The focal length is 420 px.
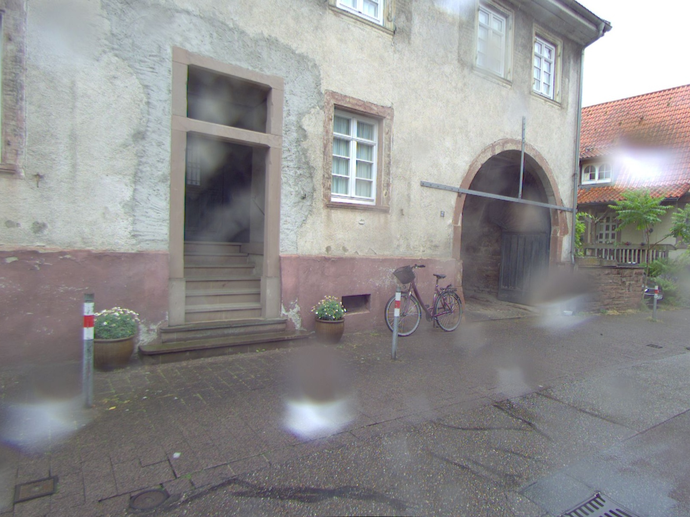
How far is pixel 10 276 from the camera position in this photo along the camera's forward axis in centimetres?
460

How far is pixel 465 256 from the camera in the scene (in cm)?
1307

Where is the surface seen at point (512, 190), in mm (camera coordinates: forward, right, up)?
(11496, 4657, 1825)

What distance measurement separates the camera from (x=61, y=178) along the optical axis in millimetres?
4880

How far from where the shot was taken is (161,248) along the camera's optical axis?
5.44 metres

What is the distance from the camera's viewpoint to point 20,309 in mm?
4644

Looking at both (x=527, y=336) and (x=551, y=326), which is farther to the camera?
(x=551, y=326)

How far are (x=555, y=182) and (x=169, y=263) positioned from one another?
30.0 ft

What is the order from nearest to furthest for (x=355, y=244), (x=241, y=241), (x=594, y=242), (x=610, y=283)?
1. (x=355, y=244)
2. (x=241, y=241)
3. (x=610, y=283)
4. (x=594, y=242)

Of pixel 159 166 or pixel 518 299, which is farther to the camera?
pixel 518 299

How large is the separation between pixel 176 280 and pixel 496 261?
9313 mm

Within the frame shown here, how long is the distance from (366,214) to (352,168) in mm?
797

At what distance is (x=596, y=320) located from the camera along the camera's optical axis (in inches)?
363

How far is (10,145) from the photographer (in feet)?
15.1

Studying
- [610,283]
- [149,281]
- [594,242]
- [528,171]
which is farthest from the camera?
[594,242]

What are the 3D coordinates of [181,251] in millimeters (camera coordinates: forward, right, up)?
(6849, -2550, 103)

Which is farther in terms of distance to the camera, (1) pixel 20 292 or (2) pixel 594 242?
(2) pixel 594 242

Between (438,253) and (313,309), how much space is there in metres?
3.02

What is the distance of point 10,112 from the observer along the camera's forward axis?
4633mm

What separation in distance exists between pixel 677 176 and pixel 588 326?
43.5ft

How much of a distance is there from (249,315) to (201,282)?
93 centimetres

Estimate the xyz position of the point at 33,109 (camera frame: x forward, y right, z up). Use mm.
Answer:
(4726, -3271, 1506)

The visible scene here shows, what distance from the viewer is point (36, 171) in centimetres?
474
